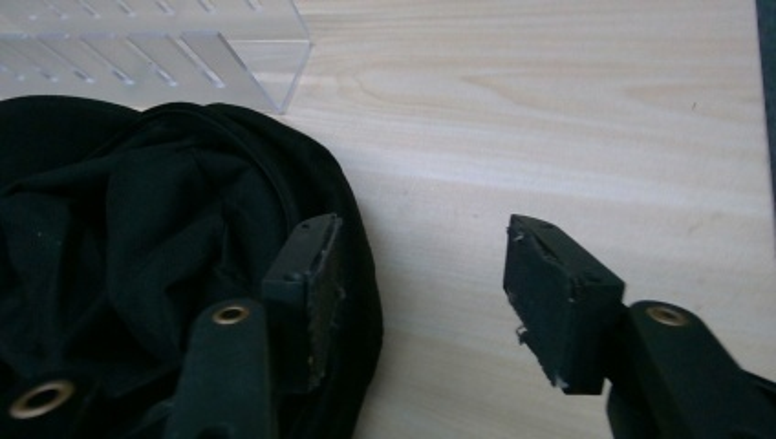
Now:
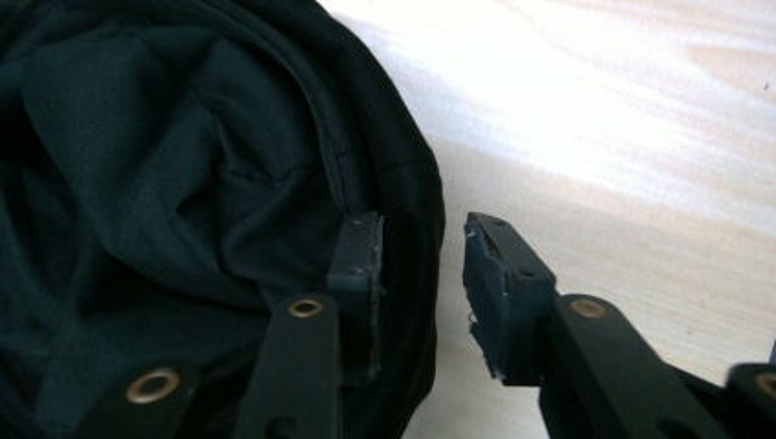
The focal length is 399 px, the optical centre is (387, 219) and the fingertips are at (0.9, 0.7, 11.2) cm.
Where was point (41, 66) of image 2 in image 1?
[128, 161]
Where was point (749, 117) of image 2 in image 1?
[688, 128]
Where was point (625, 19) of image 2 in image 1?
[569, 79]
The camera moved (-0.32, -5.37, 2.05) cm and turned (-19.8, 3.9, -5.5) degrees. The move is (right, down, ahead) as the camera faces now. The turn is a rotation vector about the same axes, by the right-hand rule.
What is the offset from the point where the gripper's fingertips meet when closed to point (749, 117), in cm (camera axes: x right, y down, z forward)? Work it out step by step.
Same point in image 1: (688, 128)
Lens distortion: small
Corrected for the turn = (688, 128) rotated by (19.8, -3.9, 5.5) degrees = (699, 6)
Shift in y = 6 − 117 = -111 px
Pixels from centre = 6 − 219 = -213 px
Depth = (focal length × move down − pixels from centre × move ahead) ÷ shift = (399 × (-5.37) − (-213) × 2.05) ÷ (-111) = (-2142.63 − (-436.65)) ÷ (-111) = -1705.98 ÷ (-111) = 15.4 cm
Right of the camera = (x − centre x) × depth ÷ focal length = (749 − 387) × 15.4 ÷ 399 = 14.0 cm
Down from the camera = (y − centre y) × depth ÷ focal length = (117 − 219) × 15.4 ÷ 399 = -3.9 cm
Offset = (right, down, depth) − fingertips = (14.0, -3.9, 15.4) − (0.9, 0.7, 11.2) = (13.1, -4.6, 4.2) cm
If I closed now, would that point be between the fingertips? no
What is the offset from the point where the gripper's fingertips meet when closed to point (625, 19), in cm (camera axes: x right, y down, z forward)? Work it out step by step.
Same point in image 1: (569, 79)
Lens distortion: small
Corrected for the turn = (569, 79) rotated by (19.8, -3.9, 5.5) degrees = (591, -75)
Shift in y = -75 − 19 = -94 px
Pixels from centre = -75 − 219 = -294 px
Depth = (focal length × move down − pixels from centre × move ahead) ÷ shift = (399 × (-5.37) − (-294) × 2.05) ÷ (-94) = (-2142.63 − (-602.7)) ÷ (-94) = -1539.93 ÷ (-94) = 16.4 cm
Right of the camera = (x − centre x) × depth ÷ focal length = (625 − 387) × 16.4 ÷ 399 = 9.8 cm
Down from the camera = (y − centre y) × depth ÷ focal length = (19 − 219) × 16.4 ÷ 399 = -8.2 cm
Offset = (right, down, depth) − fingertips = (9.8, -8.2, 16.4) − (0.9, 0.7, 11.2) = (8.9, -8.9, 5.2) cm
If I closed now, would that point be between the fingertips? no
